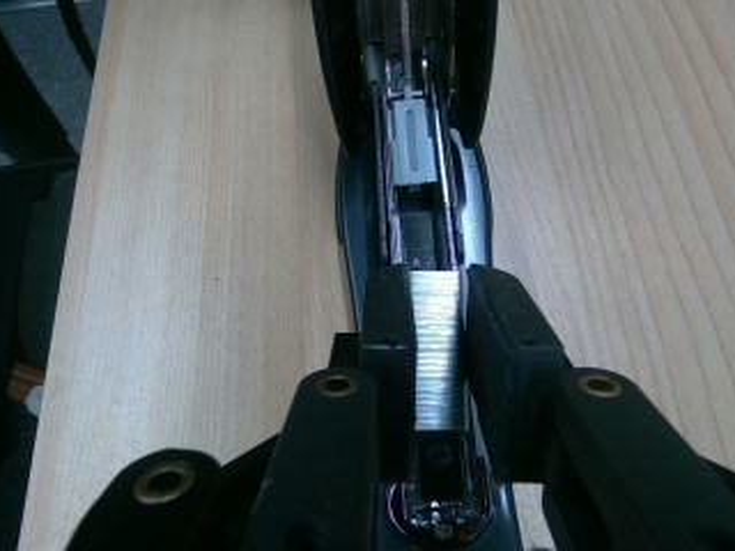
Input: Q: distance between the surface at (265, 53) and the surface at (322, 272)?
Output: 107 mm
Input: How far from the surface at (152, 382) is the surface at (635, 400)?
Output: 150 mm
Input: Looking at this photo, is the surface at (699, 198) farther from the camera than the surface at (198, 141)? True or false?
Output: false
